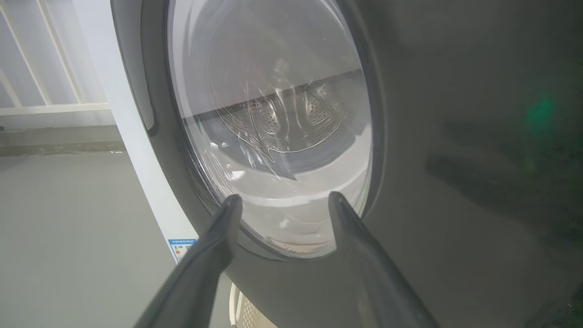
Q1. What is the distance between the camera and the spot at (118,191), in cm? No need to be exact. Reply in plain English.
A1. I'd say 90 centimeters.

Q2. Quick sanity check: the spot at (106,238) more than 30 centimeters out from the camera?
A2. yes

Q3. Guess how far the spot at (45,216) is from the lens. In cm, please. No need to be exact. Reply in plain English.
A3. Approximately 77 centimeters.

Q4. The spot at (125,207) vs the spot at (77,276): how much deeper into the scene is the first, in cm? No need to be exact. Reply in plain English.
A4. 24 centimeters, approximately.

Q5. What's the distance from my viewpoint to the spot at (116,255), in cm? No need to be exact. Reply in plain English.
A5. About 63 centimeters.

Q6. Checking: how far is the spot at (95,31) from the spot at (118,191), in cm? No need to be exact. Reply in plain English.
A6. Roughly 78 centimeters.

